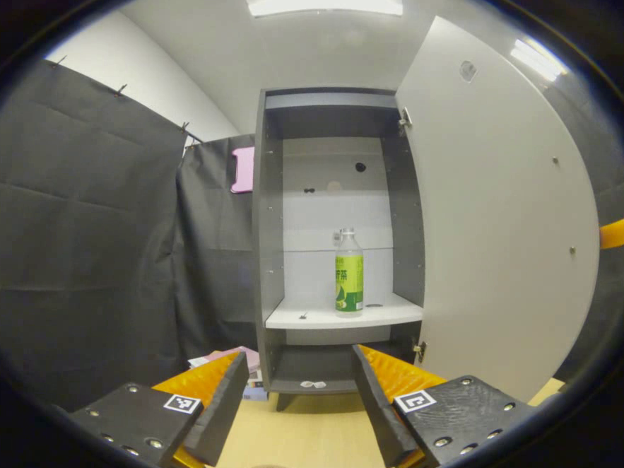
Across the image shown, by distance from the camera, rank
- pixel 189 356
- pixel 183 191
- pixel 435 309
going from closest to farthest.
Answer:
pixel 435 309, pixel 189 356, pixel 183 191

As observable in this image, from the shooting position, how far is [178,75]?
1524 mm

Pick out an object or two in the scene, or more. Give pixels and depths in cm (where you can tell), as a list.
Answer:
- green label [350, 273]: 49.2 cm
- white shelf [338, 317]: 49.4 cm
- wooden table [308, 435]
- tall grey cabinet [268, 208]

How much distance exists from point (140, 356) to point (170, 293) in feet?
1.494

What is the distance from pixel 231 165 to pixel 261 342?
123.3 centimetres

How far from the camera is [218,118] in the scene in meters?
2.510

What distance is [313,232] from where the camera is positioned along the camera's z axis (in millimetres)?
761

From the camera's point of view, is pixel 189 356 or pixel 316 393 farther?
pixel 189 356

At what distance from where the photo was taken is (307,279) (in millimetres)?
746

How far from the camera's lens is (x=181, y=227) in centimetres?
114.5

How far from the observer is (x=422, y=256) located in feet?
1.618

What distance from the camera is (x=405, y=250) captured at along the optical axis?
2.026 ft

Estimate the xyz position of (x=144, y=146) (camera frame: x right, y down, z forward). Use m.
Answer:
(-0.938, -0.568, 0.929)

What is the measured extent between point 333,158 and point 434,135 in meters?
0.468

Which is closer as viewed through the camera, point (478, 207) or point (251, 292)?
point (478, 207)

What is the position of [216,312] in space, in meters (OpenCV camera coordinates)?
(-0.494, 0.475, 1.046)

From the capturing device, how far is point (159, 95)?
1.331 metres

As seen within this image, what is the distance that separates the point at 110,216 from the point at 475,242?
49.00 inches
